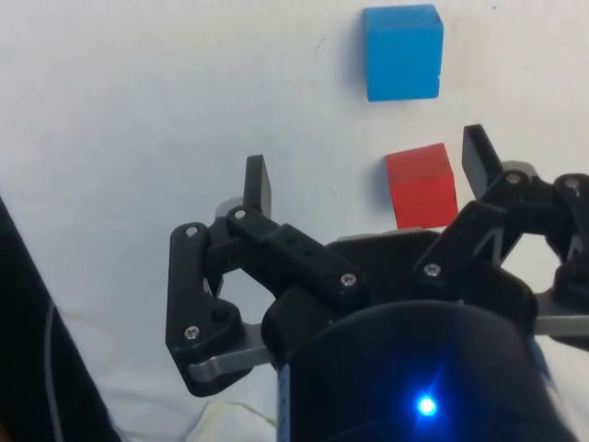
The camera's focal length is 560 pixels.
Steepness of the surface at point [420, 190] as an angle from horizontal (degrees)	9
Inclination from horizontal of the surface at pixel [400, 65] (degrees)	0
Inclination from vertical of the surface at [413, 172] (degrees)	2
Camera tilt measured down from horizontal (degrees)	54
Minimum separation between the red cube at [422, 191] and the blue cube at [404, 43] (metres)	0.06
